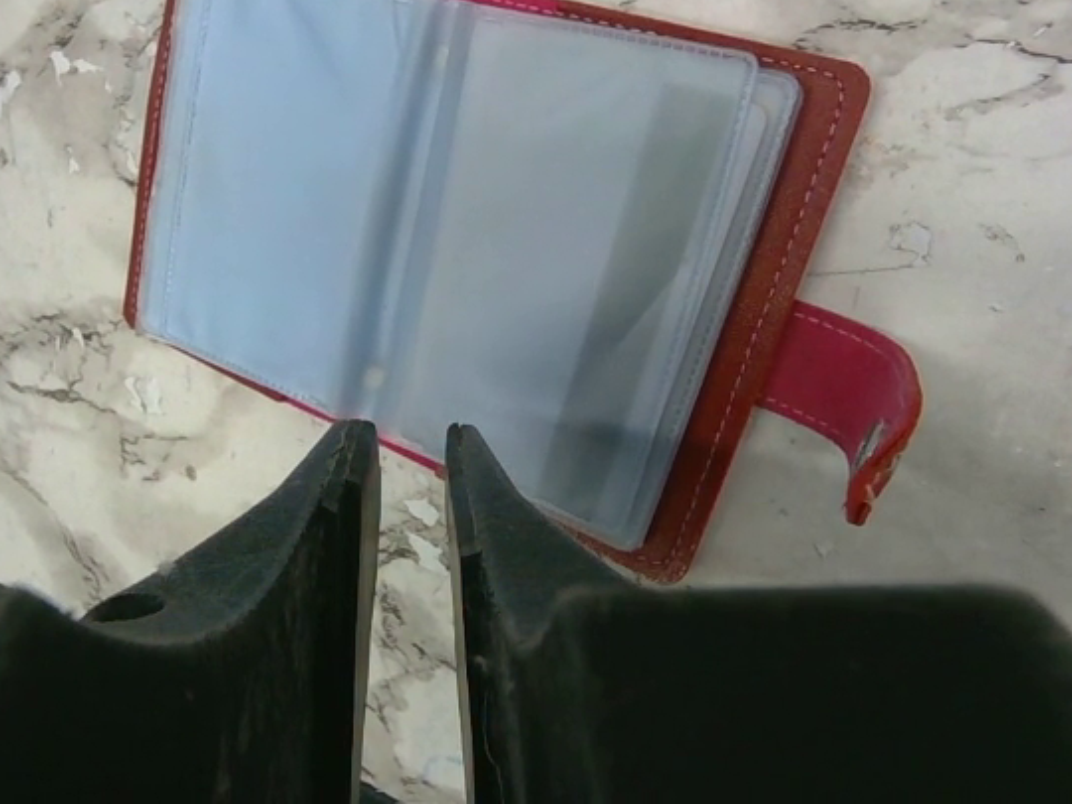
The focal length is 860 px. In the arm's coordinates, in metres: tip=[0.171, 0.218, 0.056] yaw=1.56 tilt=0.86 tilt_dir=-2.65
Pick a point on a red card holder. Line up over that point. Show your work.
Red card holder: pixel (804, 366)
Going straight down, the gripper lands at: (499, 400)
Offset right in the image ≈ 0.059 m
Offset up in the image ≈ 0.011 m
Image right, in the arm's axes = (cos(yaw), sin(yaw)) = (cos(1.56), sin(1.56)) = (0.011, 1.000)
Image up, in the arm's axes = (-sin(yaw), cos(yaw)) = (-1.000, 0.011)
Move = offset right · image right + offset up · image up = 0.059 · (0.011, 1.000) + 0.011 · (-1.000, 0.011) = (-0.010, 0.059) m
New position = tip + move = (0.171, 0.218) + (-0.010, 0.059) = (0.161, 0.277) m
Distance to move = √((-0.010)² + 0.059²) = 0.060 m
Lined up before moving (within 0.02 m)? 0.060 ≥ 0.02, so no
